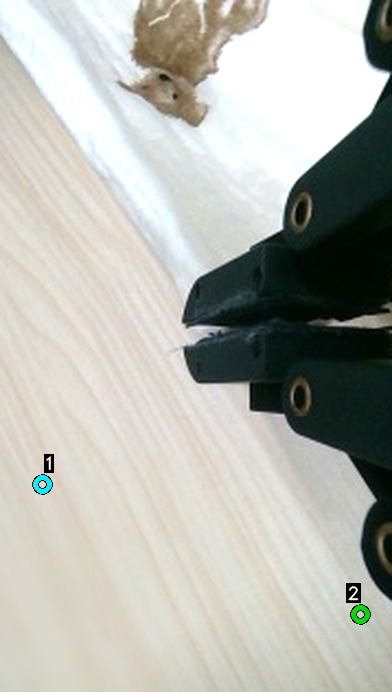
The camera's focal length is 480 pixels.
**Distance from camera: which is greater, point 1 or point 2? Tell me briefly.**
Point 1 is further away.

